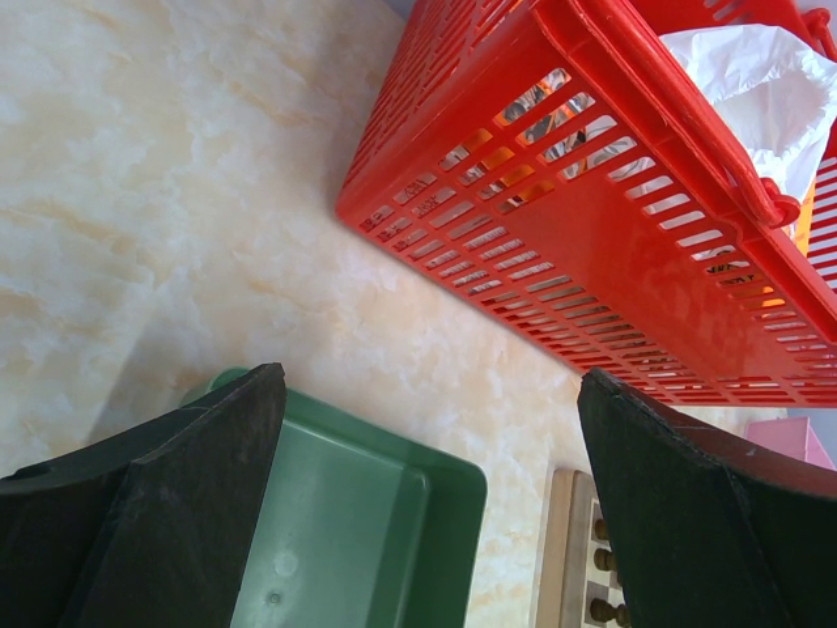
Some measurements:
The lateral move that lines the hand up with the red basket @ (556, 242) is 7.7 cm right.
The forward distance from the fingertips along the gripper's axis to the red basket @ (556, 242) is 15.3 cm.
The gap between the jaw tips and the green tray @ (364, 542) is about 21.8 cm.
